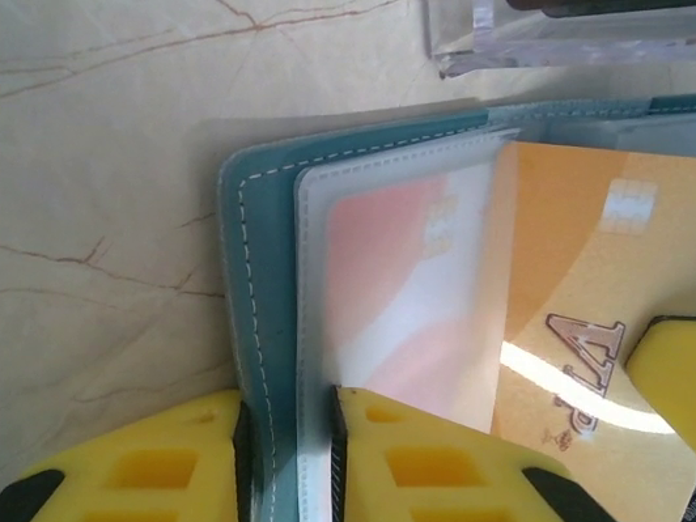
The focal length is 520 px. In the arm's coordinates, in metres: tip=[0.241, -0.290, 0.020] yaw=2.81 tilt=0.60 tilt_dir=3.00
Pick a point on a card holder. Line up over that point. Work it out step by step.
Card holder: pixel (258, 298)
Where the gripper would land: (291, 415)
Error right in the image ~ -0.007 m
Error up in the image ~ 0.027 m
Image right, in the arm's axes = (cos(yaw), sin(yaw)) = (cos(2.81), sin(2.81)) = (-0.946, 0.326)
Image up, in the arm's axes = (-sin(yaw), cos(yaw)) = (-0.326, -0.946)
Move = error right * image right + error up * image up = -0.007 * (-0.946, 0.326) + 0.027 * (-0.326, -0.946) = (-0.002, -0.028) m
New position = tip + move = (0.241, -0.290) + (-0.002, -0.028) = (0.239, -0.318) m
Length of the move = sqrt((-0.002)**2 + (-0.028)**2) = 0.028 m
Lined up to begin with (within 0.02 m)? 0.028 >= 0.02, so no
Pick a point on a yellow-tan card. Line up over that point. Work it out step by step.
Yellow-tan card: pixel (582, 285)
Where the gripper would land: (291, 415)
Error right in the image ~ 0.058 m
Error up in the image ~ 0.017 m
Image right, in the arm's axes = (cos(yaw), sin(yaw)) = (cos(2.81), sin(2.81)) = (-0.946, 0.326)
Image up, in the arm's axes = (-sin(yaw), cos(yaw)) = (-0.326, -0.946)
Move = error right * image right + error up * image up = 0.058 * (-0.946, 0.326) + 0.017 * (-0.326, -0.946) = (-0.060, 0.003) m
New position = tip + move = (0.241, -0.290) + (-0.060, 0.003) = (0.181, -0.287) m
Length of the move = sqrt((-0.060)**2 + 0.003**2) = 0.060 m
Lined up to begin with (within 0.02 m)? 0.060 >= 0.02, so no
